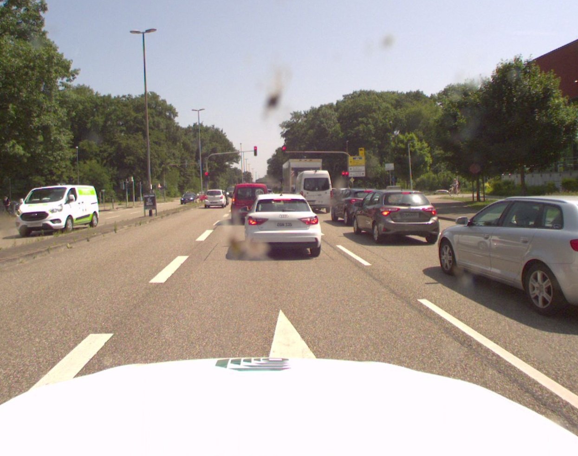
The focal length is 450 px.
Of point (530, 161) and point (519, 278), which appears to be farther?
point (530, 161)

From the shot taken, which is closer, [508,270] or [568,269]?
[568,269]

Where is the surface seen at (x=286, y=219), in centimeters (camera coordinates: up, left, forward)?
(20, 12, 984)

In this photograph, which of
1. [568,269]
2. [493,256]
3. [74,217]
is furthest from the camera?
[74,217]

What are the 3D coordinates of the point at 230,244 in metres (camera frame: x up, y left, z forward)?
(-0.44, 1.65, 12.32)

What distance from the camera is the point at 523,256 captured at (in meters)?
6.11

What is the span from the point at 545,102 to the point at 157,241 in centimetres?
2208

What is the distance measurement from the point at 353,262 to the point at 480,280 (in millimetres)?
2511

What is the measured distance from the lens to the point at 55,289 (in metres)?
6.77

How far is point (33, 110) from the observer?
25.0 meters

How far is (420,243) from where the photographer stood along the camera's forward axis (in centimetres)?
1256

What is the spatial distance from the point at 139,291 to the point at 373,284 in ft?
11.9

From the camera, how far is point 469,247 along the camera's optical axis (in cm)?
749

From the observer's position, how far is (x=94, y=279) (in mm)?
7530

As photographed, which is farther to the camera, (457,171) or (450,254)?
(457,171)

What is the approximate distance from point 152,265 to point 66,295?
2.63 metres

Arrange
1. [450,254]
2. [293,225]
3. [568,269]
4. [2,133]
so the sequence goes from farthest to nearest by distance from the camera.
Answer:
[2,133] → [293,225] → [450,254] → [568,269]

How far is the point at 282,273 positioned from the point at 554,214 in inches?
166

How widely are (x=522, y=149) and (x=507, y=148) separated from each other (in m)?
0.73

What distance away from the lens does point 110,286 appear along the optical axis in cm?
703

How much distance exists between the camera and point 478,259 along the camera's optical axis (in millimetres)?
7238

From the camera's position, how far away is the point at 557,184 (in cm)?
3405

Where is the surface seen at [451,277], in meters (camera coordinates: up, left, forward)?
(-0.80, -2.70, 8.04)
